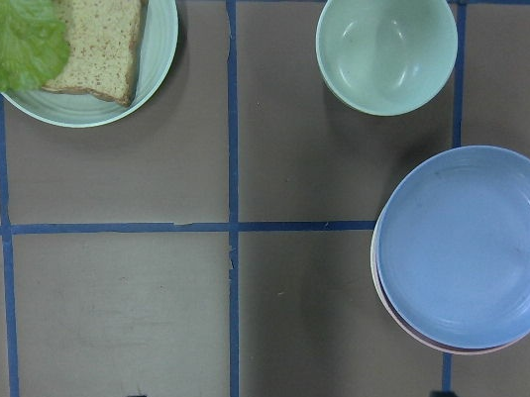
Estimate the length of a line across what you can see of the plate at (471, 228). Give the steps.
True size ≈ 21.1 cm
Edges: (470, 147), (470, 347)
Apparent size = 347 - 147 = 200 px
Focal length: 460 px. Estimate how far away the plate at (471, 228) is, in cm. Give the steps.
Distance from the camera = focal length × true size / apparent size = 460 × 21.1 / 200 = 48.5 cm
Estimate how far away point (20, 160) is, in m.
0.483
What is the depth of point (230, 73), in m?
0.483
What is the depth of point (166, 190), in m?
0.492
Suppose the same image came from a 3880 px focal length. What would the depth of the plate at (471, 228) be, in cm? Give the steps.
Distance from the camera = focal length × true size / apparent size = 3880 × 21.1 / 200 = 409.3 cm
